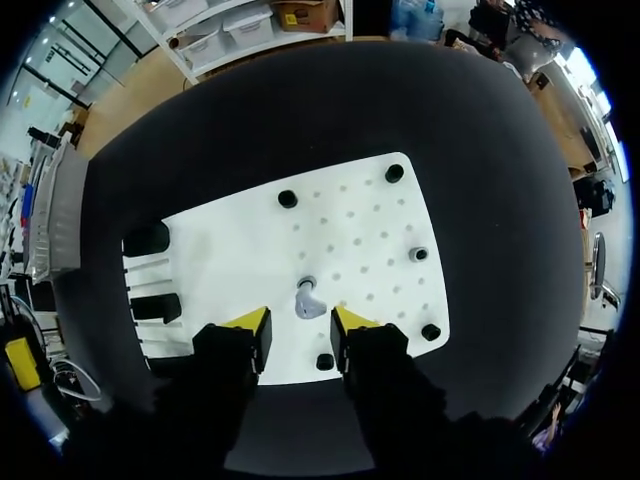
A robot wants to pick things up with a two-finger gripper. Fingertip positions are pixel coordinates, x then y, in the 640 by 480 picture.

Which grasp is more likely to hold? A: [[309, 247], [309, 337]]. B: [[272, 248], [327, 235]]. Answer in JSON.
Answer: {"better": "A", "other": "misses"}

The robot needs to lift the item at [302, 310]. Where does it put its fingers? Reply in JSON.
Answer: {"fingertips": [[284, 298], [340, 286]]}

